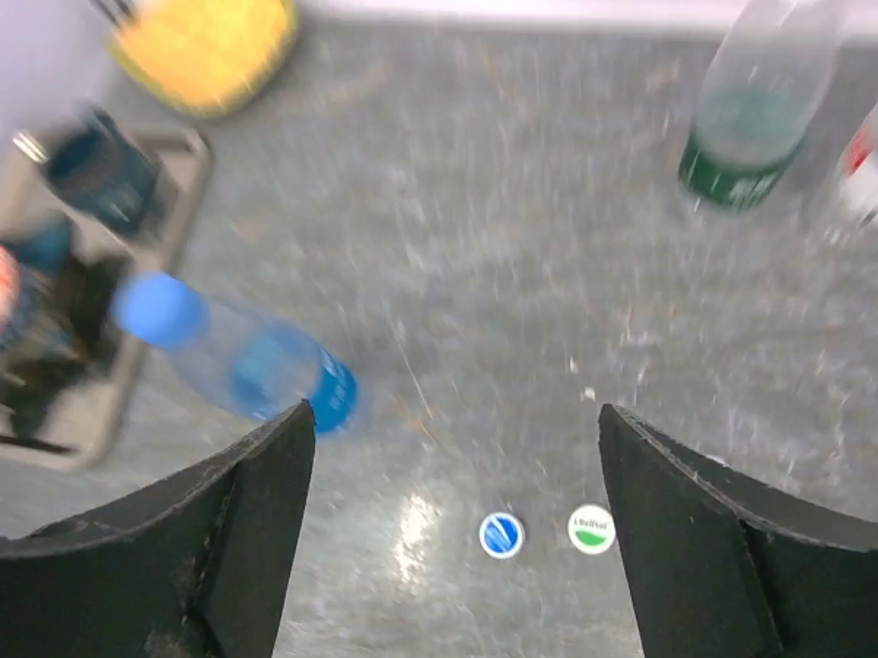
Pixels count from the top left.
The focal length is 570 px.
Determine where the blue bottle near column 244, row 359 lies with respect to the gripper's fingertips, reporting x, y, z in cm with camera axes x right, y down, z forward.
(-11.5, -1.0, 15.4)
